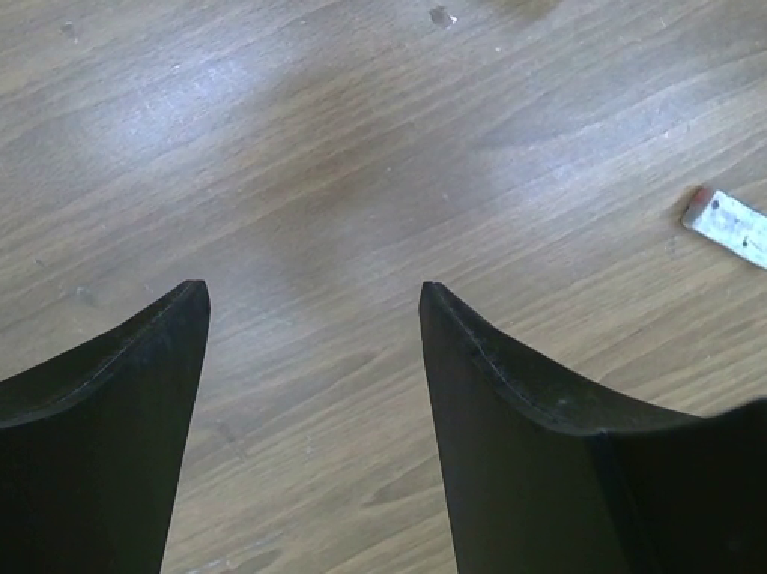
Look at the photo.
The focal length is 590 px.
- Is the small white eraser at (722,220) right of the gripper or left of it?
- Right, I think.
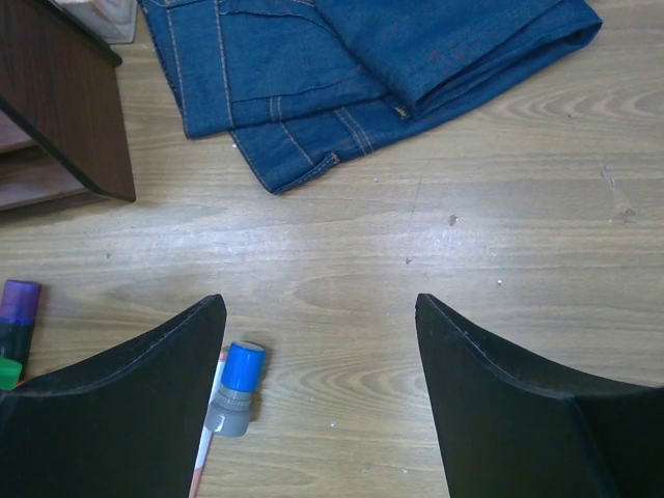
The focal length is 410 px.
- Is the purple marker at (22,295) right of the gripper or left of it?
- Left, I think.
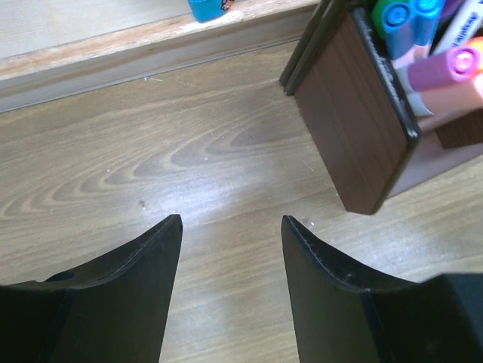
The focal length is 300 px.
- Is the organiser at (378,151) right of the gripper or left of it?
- Right, I think.
